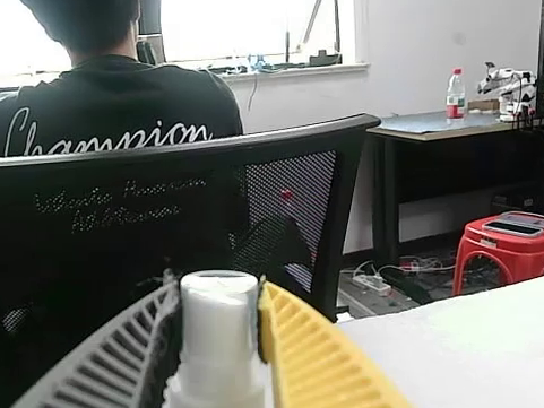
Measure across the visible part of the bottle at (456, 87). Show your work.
Physical size ≈ 17.0 cm
Edges: (456, 68), (456, 118)
Apparent size = 118 - 68 = 50 px
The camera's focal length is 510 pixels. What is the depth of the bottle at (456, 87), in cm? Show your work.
Distance = focal length * physical size / apparent size = 510 * 17.0 / 50 = 173.4 cm
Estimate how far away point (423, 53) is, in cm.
209.2
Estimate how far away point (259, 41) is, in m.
2.024
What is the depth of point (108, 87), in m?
0.715
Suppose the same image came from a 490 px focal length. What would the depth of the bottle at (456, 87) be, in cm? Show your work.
Distance = focal length * physical size / apparent size = 490 * 17.0 / 50 = 166.6 cm
